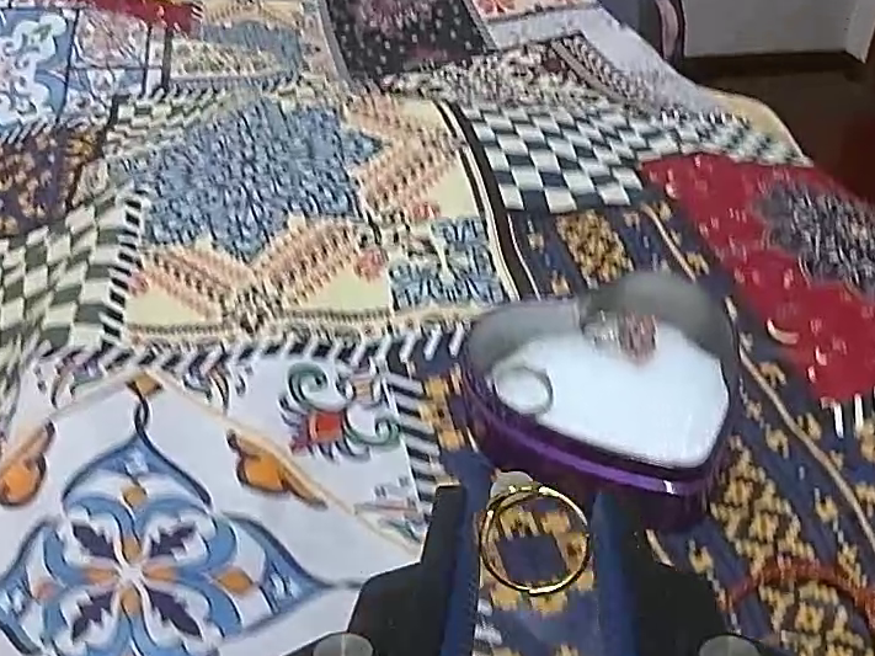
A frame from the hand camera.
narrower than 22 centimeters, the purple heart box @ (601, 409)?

yes

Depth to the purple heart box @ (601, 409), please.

10.2 inches

